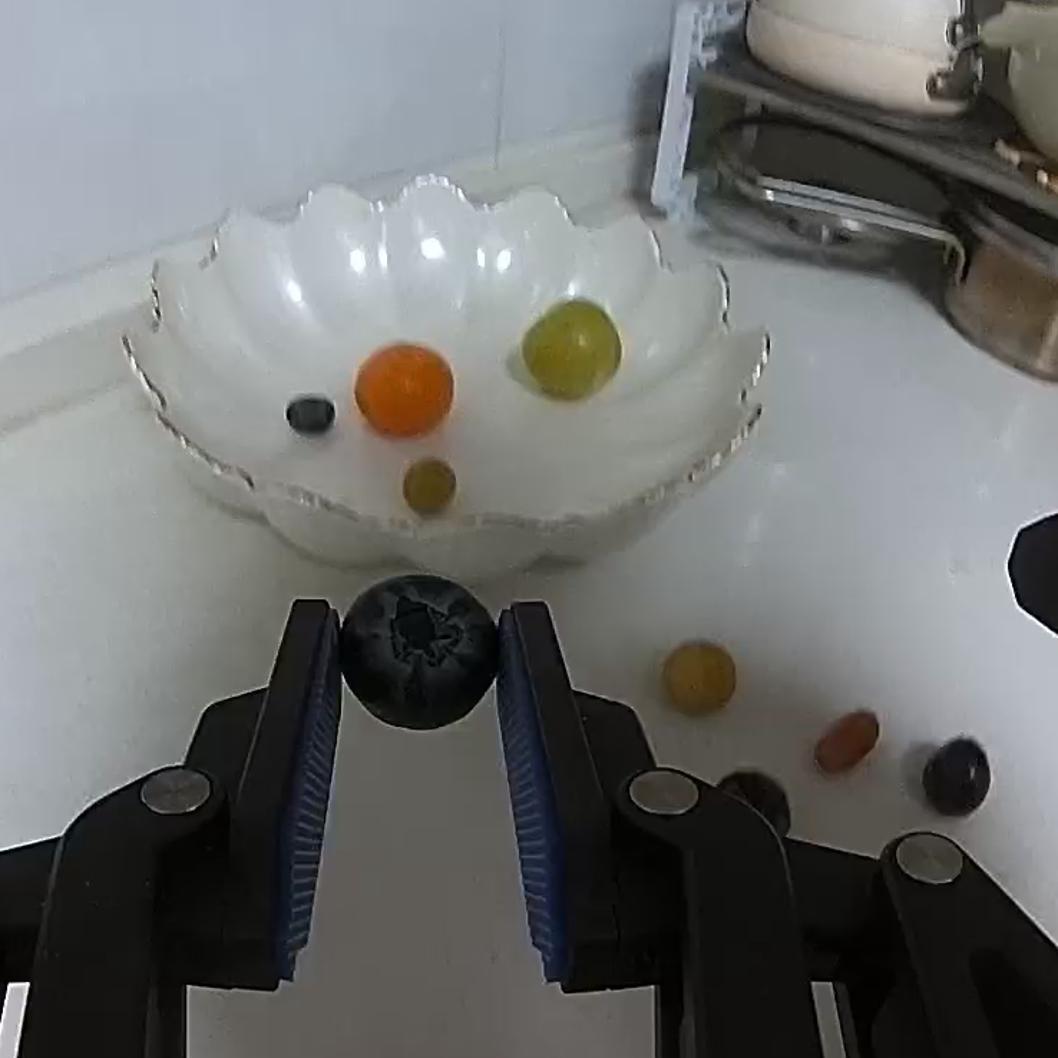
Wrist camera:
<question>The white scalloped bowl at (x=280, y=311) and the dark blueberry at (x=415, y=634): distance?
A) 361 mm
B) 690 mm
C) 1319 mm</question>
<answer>A)</answer>
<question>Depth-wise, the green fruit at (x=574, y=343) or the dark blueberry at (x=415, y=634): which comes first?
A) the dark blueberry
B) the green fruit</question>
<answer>A)</answer>
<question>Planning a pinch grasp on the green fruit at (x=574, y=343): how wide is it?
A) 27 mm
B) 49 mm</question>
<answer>B)</answer>
